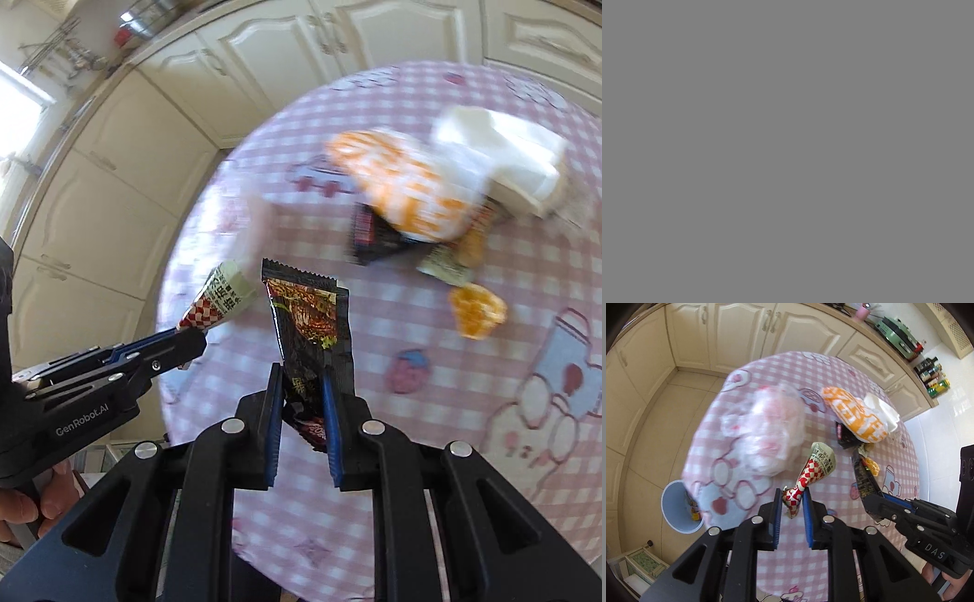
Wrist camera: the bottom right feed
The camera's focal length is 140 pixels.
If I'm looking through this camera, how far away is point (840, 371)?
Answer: 28.5 cm
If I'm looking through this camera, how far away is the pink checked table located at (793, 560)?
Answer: 15.4 cm
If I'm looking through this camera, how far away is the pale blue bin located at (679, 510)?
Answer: 55.7 cm
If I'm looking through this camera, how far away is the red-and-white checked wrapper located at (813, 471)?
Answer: 12.2 cm
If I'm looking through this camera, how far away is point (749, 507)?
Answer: 15.7 cm
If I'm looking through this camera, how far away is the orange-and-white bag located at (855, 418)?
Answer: 19.5 cm
